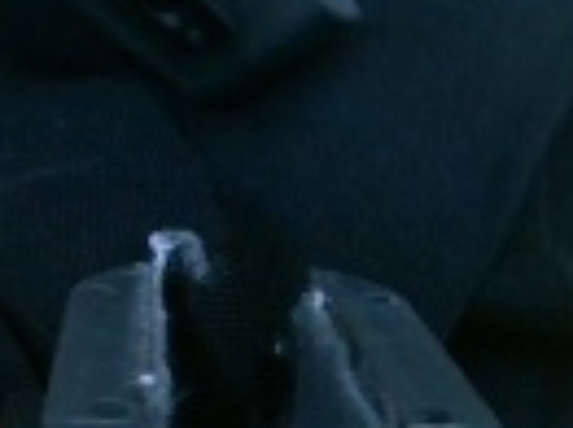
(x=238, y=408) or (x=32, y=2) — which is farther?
(x=32, y=2)

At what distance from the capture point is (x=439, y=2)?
0.132 metres

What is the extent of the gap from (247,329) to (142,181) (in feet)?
0.078

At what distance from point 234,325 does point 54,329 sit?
0.021 meters

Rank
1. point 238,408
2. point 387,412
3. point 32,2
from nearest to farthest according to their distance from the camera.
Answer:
point 387,412 → point 238,408 → point 32,2

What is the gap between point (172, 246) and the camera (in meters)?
0.106

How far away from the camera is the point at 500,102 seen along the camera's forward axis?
13.0 cm

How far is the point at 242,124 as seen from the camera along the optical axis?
0.118m

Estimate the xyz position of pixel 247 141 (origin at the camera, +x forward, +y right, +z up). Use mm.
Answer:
(117, -5, 9)

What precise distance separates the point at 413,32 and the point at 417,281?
4.1 cm

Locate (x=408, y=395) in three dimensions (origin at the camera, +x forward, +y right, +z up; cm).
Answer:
(7.5, 0.9, -1.4)

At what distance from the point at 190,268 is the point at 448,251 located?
0.028 meters

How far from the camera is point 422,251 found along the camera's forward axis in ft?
0.350

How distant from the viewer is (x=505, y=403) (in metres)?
0.111

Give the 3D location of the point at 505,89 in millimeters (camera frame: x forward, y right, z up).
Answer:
(131, 28, 16)

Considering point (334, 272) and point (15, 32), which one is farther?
point (15, 32)

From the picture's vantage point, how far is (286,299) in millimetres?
105

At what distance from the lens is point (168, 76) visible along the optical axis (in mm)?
115

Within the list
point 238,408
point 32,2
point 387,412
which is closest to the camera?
point 387,412

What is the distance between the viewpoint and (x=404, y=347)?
8.4cm

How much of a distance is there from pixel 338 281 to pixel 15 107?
0.053 metres

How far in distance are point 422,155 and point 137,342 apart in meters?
0.056

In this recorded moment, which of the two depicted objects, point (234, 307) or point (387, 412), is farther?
point (234, 307)
